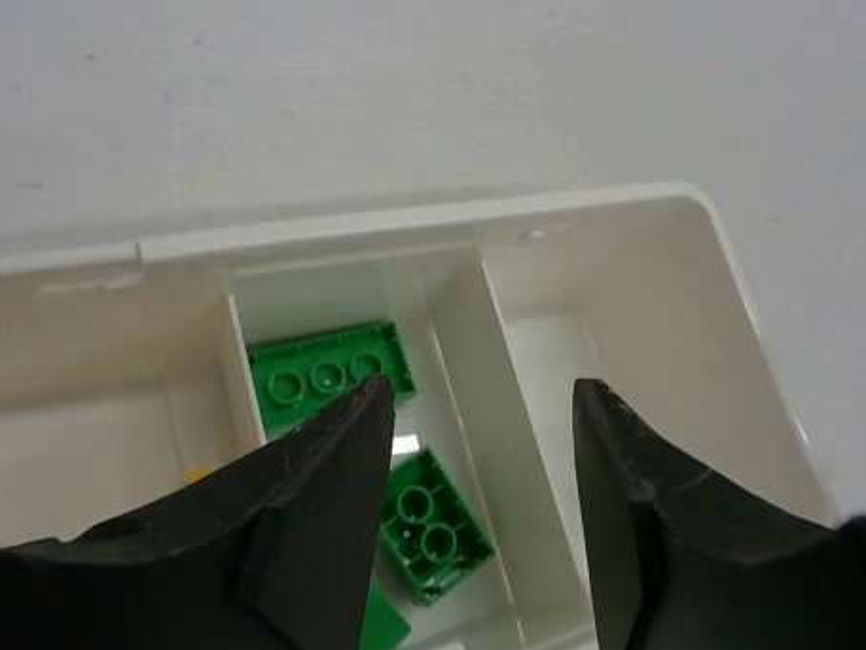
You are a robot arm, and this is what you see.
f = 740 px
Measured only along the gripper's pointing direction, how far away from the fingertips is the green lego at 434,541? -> 2.5 cm
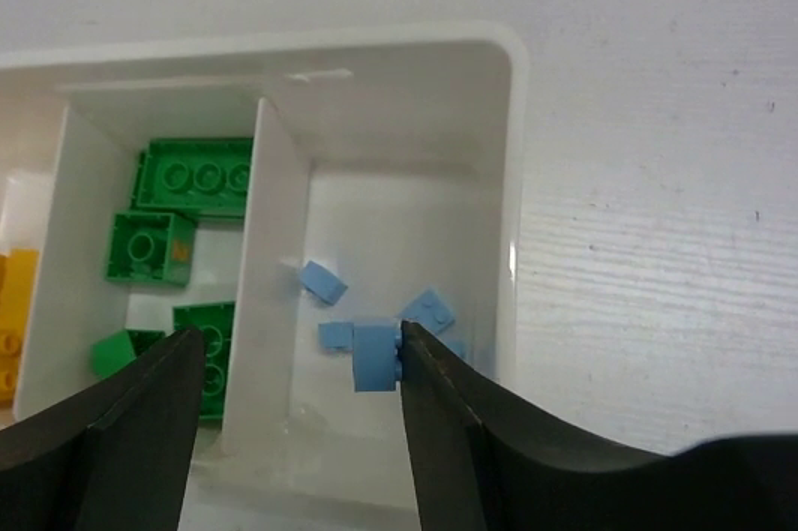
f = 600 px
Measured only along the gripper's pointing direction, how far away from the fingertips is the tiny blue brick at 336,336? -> 5.0 cm
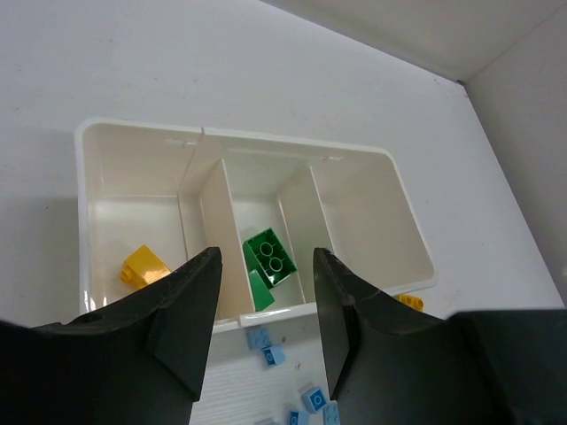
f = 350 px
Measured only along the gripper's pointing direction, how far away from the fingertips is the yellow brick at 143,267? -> 4.6 cm
